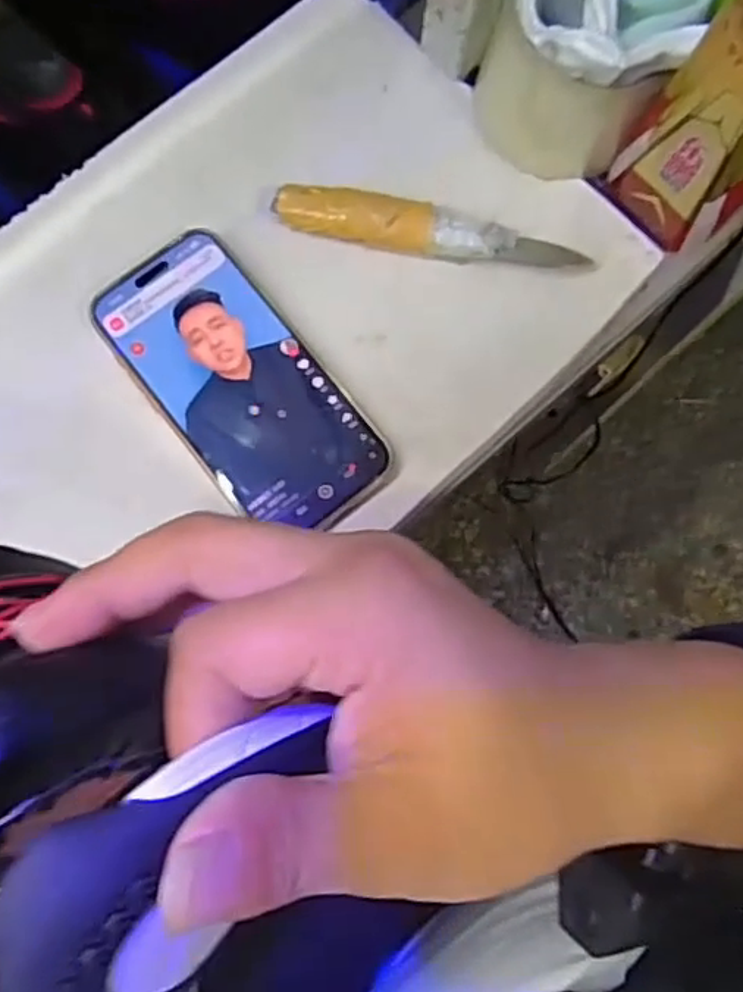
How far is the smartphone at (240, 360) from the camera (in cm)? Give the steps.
Edges: (138, 265), (344, 517)
True span across the view ≈ 16.4 cm
Span in pixels = √((344 − 138)² + (517 − 265)²) = 325 px
Focal length ≈ 830 px
Distance = focal length × true span / span in pixels = 830 × 16.4 / 325 = 41.9 cm
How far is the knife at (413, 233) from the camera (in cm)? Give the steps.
Edges: (271, 201), (594, 264)
True span across the view ≈ 17.4 cm
Span in pixels = √((594 − 271)² + (264 − 201)²) = 329 px
Distance = focal length × true span / span in pixels = 830 × 17.4 / 329 = 43.9 cm
